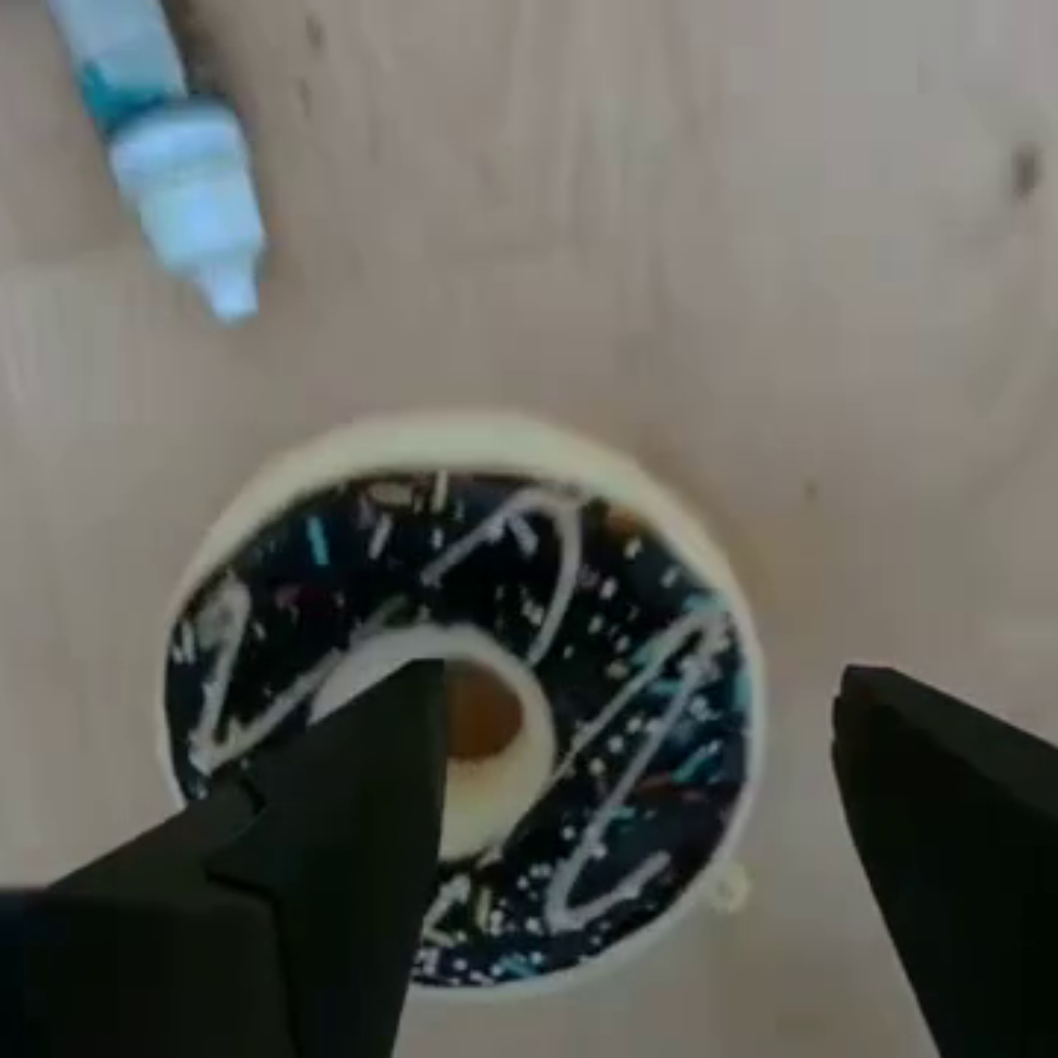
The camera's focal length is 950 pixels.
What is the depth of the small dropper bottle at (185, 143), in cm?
13.4
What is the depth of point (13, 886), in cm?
16.2
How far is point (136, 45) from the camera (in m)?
0.12
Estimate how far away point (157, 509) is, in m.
0.15
